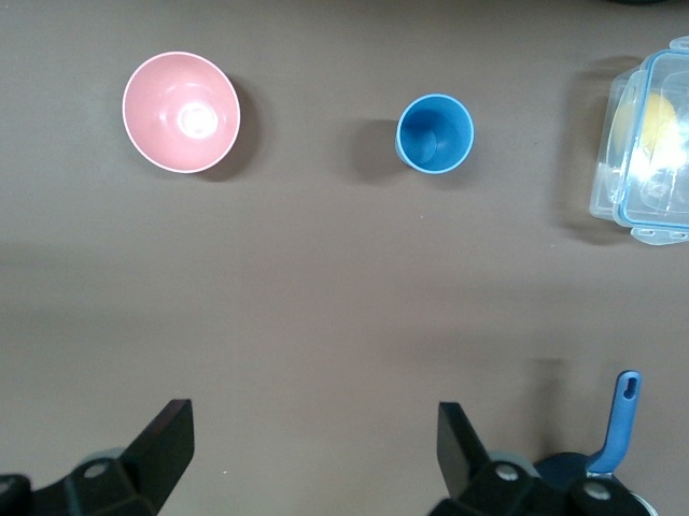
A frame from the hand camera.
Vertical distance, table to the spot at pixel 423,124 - 1.8 cm
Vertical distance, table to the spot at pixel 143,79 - 4.7 cm
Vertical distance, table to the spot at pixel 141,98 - 4.1 cm
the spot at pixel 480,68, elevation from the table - 0.0 cm
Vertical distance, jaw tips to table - 41.5 cm
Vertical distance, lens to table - 56.6 cm
